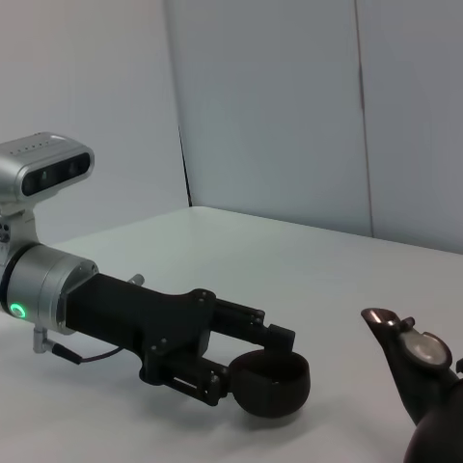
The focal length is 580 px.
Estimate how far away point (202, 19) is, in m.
0.871
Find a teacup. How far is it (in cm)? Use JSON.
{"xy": [269, 385], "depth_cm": 35.0}
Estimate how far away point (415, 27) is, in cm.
60.1
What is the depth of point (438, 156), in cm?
62.1
